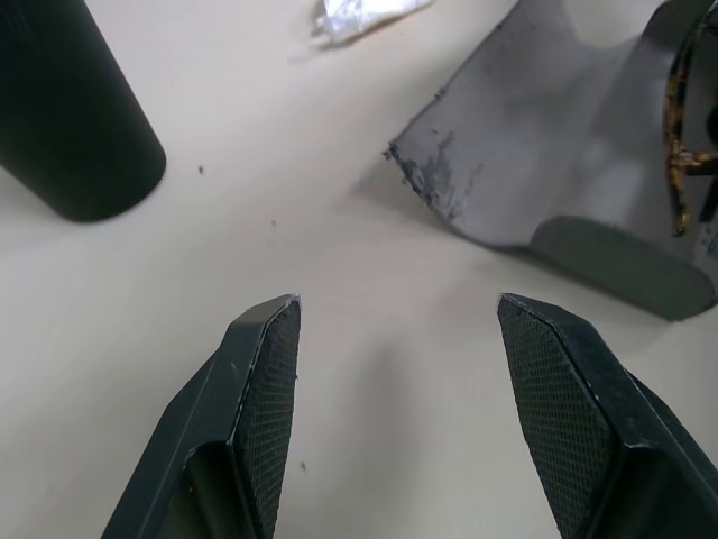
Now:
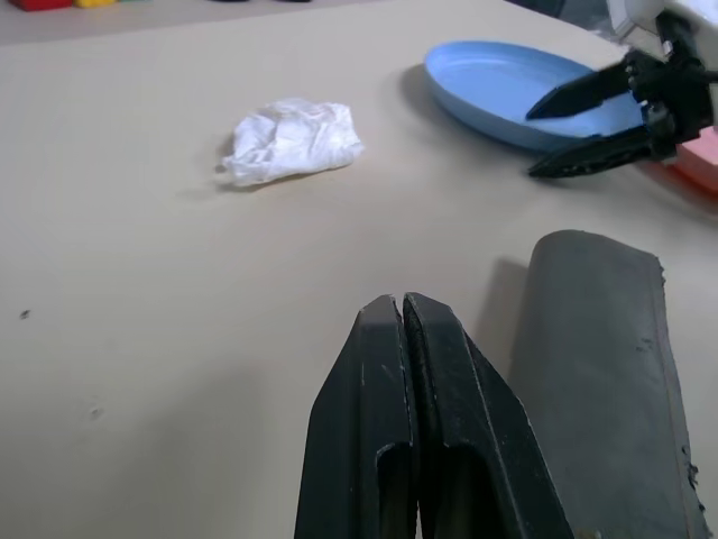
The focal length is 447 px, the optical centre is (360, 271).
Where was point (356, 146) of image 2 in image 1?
out of view
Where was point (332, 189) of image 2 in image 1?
[425, 26]
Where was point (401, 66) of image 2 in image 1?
out of view
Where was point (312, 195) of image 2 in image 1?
[406, 36]
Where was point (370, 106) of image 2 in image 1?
out of view
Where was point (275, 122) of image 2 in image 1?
out of view
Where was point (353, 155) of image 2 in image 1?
out of view
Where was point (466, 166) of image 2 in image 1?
out of view
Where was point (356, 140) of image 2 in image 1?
out of view
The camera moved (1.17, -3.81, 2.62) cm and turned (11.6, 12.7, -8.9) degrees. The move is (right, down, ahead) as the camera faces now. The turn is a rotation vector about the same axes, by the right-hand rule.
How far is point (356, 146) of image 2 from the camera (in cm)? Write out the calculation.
In image 1: out of view, so can't triangulate
Depth by eye ≈ 28.9 cm
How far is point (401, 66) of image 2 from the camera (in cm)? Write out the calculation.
In image 1: out of view, so can't triangulate
Depth by eye ≈ 40.9 cm
